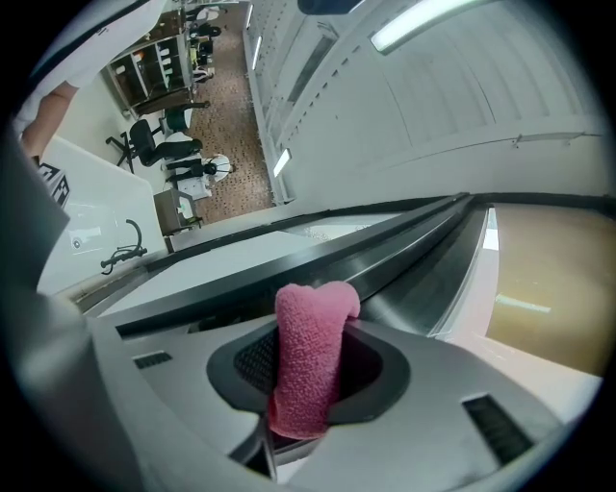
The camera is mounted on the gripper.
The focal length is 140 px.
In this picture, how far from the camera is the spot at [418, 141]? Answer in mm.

Approximately 816 mm.

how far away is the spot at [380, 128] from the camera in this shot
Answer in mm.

1054 mm.

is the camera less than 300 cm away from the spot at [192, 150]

Yes.

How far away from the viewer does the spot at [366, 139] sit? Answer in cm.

Roughly 124.3 cm.

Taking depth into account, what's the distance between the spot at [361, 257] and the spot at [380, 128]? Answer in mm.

I get 1496 mm.

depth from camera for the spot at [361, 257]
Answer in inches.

7.0 in.

